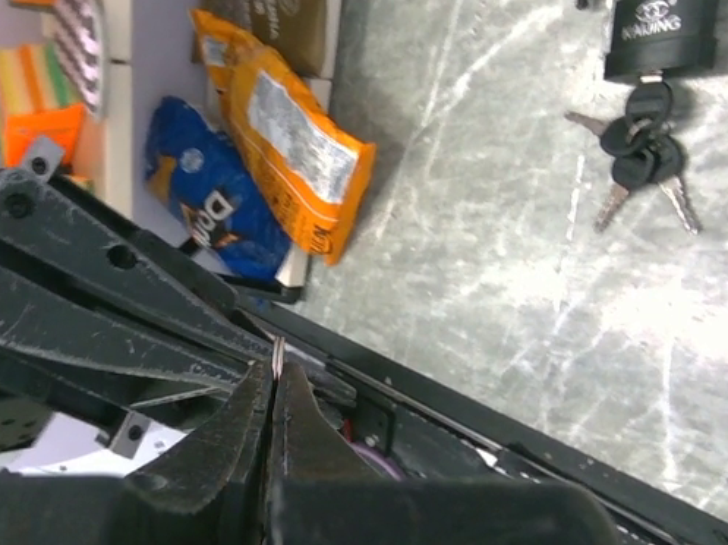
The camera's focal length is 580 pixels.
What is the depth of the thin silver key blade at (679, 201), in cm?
35.5
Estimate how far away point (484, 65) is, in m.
0.45
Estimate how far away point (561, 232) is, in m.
0.42
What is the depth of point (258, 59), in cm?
56.1
